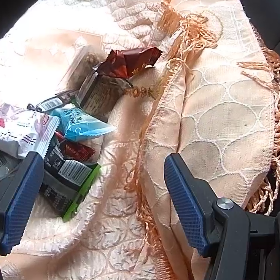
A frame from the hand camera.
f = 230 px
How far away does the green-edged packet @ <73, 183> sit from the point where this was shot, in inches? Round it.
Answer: 8
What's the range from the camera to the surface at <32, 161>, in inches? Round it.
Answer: 4
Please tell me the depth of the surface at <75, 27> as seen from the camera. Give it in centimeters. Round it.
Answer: 39
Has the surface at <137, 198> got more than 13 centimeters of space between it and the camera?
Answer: yes
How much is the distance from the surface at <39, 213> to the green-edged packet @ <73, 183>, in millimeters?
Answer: 49
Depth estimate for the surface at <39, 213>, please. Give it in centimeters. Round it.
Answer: 20
